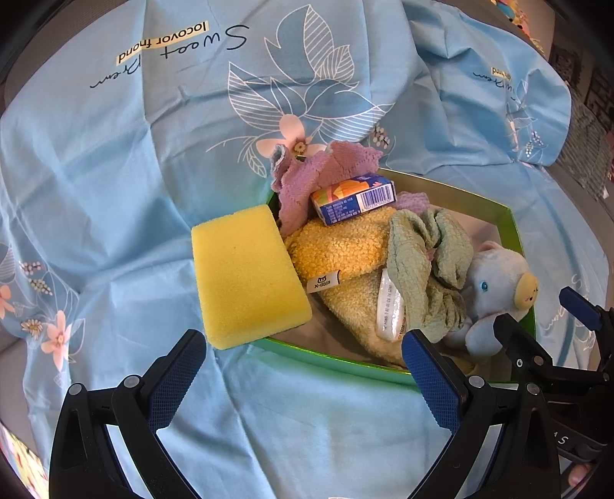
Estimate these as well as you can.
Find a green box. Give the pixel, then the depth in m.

337,359, 0.136 metres

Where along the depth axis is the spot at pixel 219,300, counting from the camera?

0.131 metres

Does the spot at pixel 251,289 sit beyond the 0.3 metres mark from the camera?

No

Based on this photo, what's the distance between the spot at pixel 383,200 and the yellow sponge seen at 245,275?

0.139 metres

